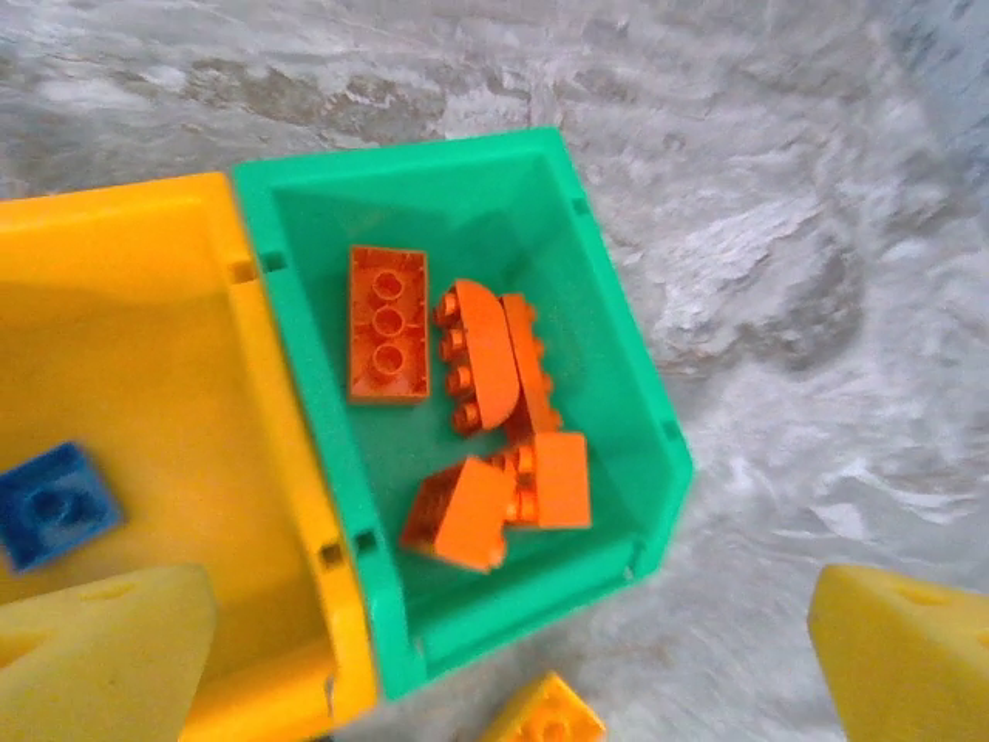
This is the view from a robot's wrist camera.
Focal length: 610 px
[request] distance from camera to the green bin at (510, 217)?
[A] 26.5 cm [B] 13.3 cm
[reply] A
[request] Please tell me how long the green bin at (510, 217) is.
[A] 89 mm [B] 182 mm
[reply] B
